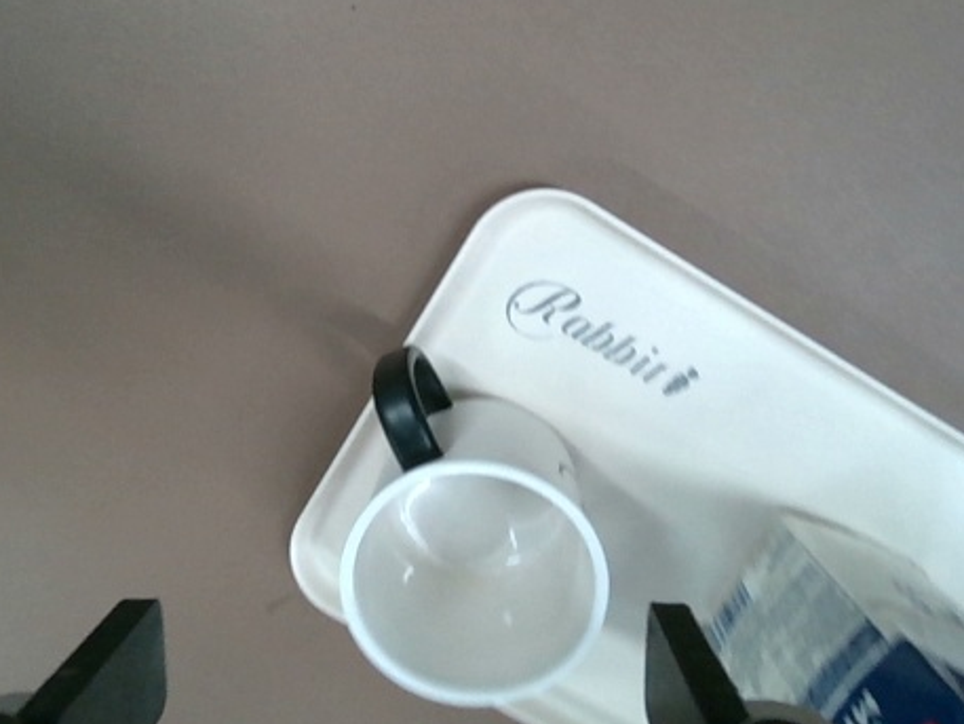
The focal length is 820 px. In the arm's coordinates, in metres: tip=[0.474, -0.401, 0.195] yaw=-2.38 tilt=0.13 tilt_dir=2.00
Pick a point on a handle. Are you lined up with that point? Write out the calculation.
Handle: at (410, 391)
Spot straight below the gripper: (451, 387)
Error right in the image ≈ -0.012 m
Error up in the image ≈ 0.015 m
Image right, in the arm's axes = (cos(yaw), sin(yaw)) = (cos(-2.38), sin(-2.38)) = (-0.724, -0.690)
Image up, in the arm's axes = (-sin(yaw), cos(yaw)) = (0.690, -0.724)
Move = error right × image right + error up × image up = -0.012 × (-0.724, -0.690) + 0.015 × (0.690, -0.724) = (0.019, -0.003) m
Target = tip + move = (0.474, -0.401) + (0.019, -0.003) = (0.493, -0.404) m
Length of the move = √(0.019² + (-0.003)²) = 0.019 m
Lined up (within 0.02 m)? 0.019 < 0.02, so yes
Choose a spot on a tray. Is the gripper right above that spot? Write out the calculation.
Tray: at (709, 418)
Spot straight below the gripper: (451, 387)
Error right in the image ≈ 0.113 m
Error up in the image ≈ -0.018 m
Image right, in the arm's axes = (cos(yaw), sin(yaw)) = (cos(-2.38), sin(-2.38)) = (-0.724, -0.690)
Image up, in the arm's axes = (-sin(yaw), cos(yaw)) = (0.690, -0.724)
Move = error right × image right + error up × image up = 0.113 × (-0.724, -0.690) + (-0.018) × (0.690, -0.724) = (-0.094, -0.065) m
Target = tip + move = (0.474, -0.401) + (-0.094, -0.065) = (0.380, -0.466) m
Length of the move = √((-0.094)² + (-0.065)²) = 0.114 m
Lined up (within 0.02 m)? 0.114 ≥ 0.02, so no
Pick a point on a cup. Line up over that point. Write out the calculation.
Cup: at (475, 570)
Spot straight below the gripper: (451, 387)
Error right in the image ≈ 0.009 m
Error up in the image ≈ -0.087 m
Image right, in the arm's axes = (cos(yaw), sin(yaw)) = (cos(-2.38), sin(-2.38)) = (-0.724, -0.690)
Image up, in the arm's axes = (-sin(yaw), cos(yaw)) = (0.690, -0.724)
Move = error right × image right + error up × image up = 0.009 × (-0.724, -0.690) + (-0.087) × (0.690, -0.724) = (-0.067, 0.057) m
Target = tip + move = (0.474, -0.401) + (-0.067, 0.057) = (0.407, -0.344) m
Length of the move = √((-0.067)² + 0.057²) = 0.088 m
Lined up already (within 0.02 m)? 0.088 ≥ 0.02, so no
